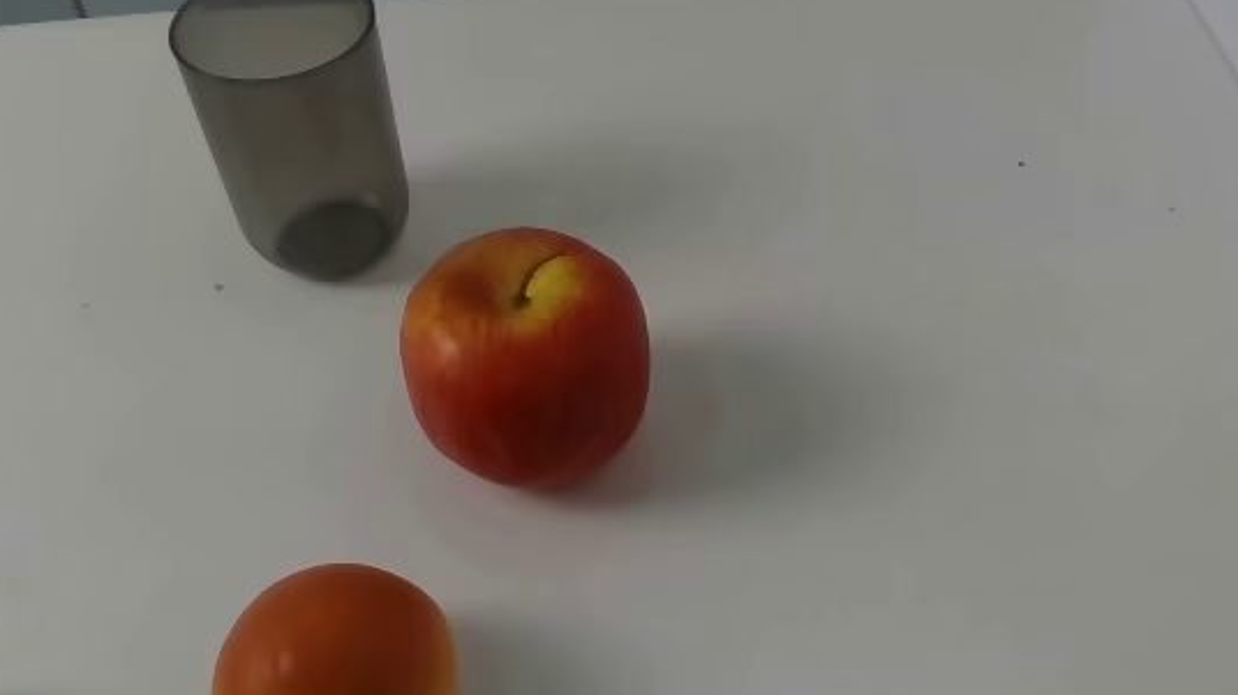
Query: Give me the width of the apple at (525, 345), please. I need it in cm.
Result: About 7.5 centimeters, judging by the image.
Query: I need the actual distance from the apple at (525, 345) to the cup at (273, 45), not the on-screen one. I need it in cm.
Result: Approximately 17.4 centimeters.
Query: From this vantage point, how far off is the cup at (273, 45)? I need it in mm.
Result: The camera is 499 millimeters from the cup at (273, 45).
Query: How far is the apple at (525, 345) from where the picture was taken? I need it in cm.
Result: 40.5 centimeters from the camera.
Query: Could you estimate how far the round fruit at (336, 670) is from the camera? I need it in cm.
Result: Looks like 35.8 centimeters.
